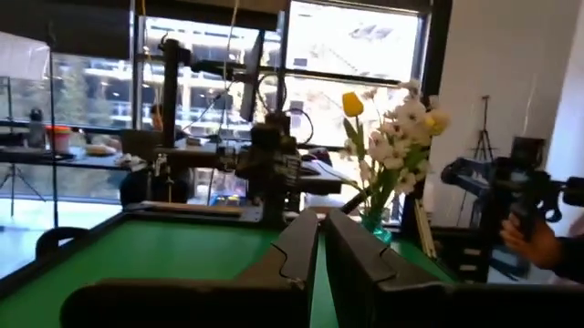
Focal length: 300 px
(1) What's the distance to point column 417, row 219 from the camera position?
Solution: 762 millimetres
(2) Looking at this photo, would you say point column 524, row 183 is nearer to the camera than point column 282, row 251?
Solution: no
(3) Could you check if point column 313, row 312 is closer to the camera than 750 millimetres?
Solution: yes
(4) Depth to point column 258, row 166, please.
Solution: 593 millimetres
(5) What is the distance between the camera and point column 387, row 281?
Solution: 57 millimetres
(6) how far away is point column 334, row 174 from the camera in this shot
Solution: 1385 millimetres
